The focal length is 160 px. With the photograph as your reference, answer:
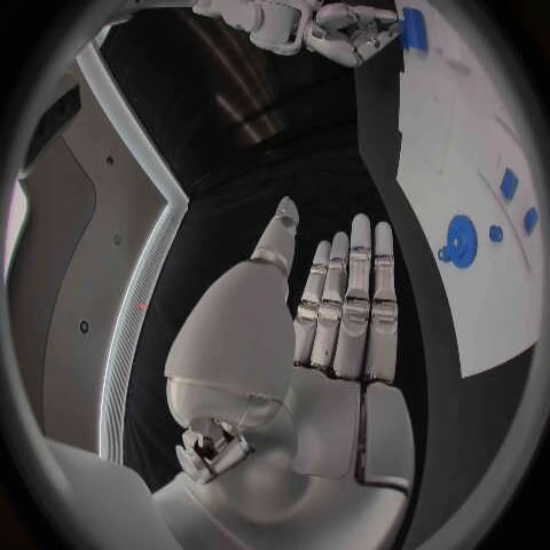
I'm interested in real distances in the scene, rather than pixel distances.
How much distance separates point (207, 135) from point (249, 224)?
83.7cm

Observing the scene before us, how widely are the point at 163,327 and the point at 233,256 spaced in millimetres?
767

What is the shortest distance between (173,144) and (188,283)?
1.237 metres

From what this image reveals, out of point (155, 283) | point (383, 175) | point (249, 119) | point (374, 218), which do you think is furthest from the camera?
point (155, 283)

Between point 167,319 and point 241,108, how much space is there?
1421 millimetres

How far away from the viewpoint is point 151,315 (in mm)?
1161

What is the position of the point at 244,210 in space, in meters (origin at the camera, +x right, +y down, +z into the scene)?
(-0.237, -0.393, 1.100)

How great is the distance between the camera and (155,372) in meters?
0.896

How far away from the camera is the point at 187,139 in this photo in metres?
1.138

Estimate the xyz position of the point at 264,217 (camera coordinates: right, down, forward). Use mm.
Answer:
(-81, -310, 986)

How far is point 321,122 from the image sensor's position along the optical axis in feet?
2.752

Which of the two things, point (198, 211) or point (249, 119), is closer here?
point (249, 119)

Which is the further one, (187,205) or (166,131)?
(187,205)

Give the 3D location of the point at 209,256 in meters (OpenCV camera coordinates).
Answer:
(-0.498, -0.119, 1.081)

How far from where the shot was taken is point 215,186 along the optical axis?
1.456m

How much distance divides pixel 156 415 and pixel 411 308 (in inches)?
61.81

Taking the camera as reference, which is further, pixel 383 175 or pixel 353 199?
pixel 353 199

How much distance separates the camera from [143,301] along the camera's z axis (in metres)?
1.209

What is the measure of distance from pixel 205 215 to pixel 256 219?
2.105 ft

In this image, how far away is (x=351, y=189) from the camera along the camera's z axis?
2.611 feet

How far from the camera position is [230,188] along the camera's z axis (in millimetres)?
1320

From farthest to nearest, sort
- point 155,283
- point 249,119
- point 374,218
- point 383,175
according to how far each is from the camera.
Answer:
point 155,283 → point 249,119 → point 374,218 → point 383,175

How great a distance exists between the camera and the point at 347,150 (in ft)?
3.010
